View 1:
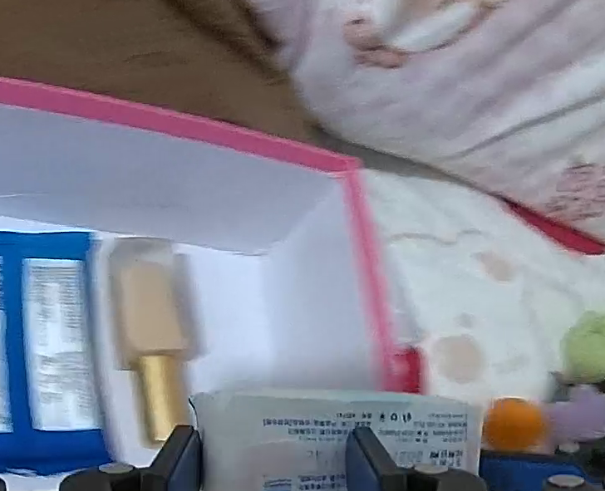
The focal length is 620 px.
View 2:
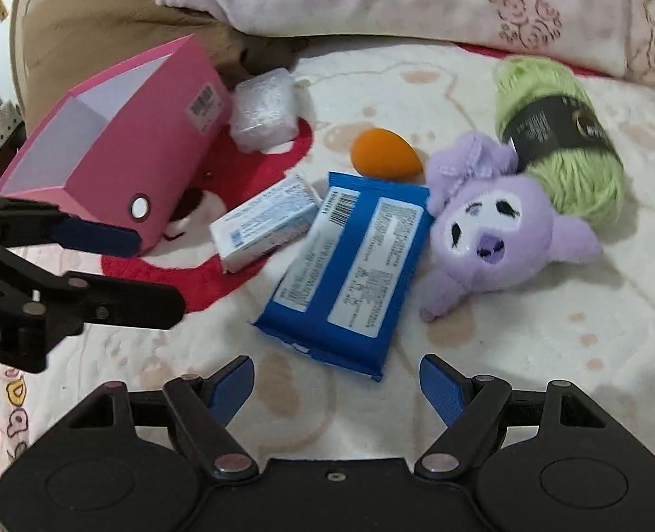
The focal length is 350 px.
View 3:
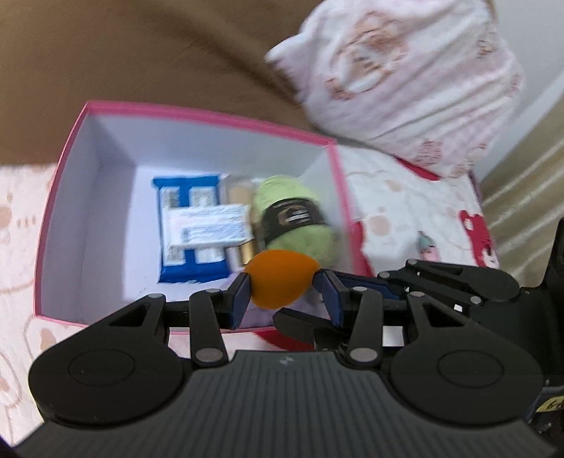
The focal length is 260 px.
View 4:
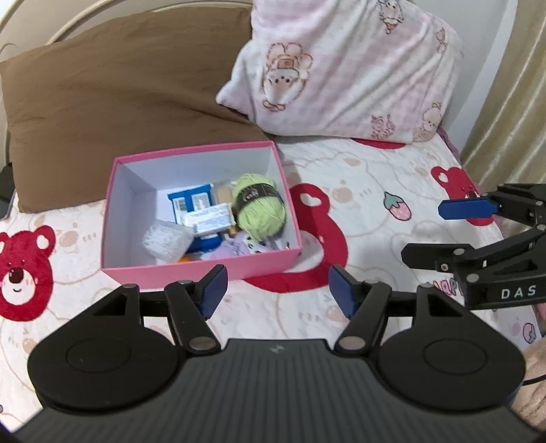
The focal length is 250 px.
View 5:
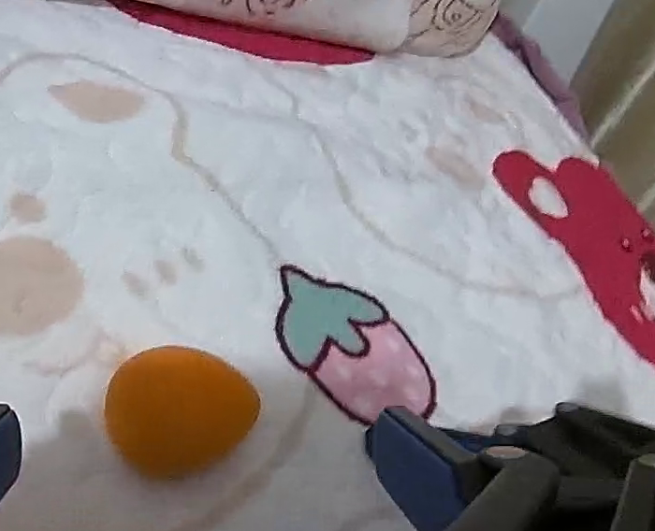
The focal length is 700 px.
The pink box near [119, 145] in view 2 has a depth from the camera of 23 cm.
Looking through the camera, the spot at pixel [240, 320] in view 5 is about 25 cm away.
